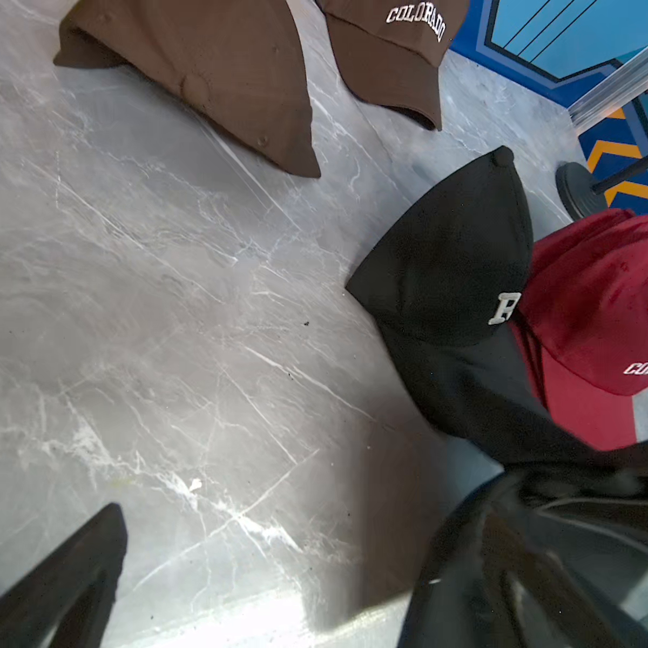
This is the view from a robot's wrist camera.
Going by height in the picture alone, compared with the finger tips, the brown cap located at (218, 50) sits higher.
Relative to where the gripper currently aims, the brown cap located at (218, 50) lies 5.3 cm to the left and 12.4 cm up.
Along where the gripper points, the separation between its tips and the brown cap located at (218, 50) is 20.3 cm.
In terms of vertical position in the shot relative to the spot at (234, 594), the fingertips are further up.
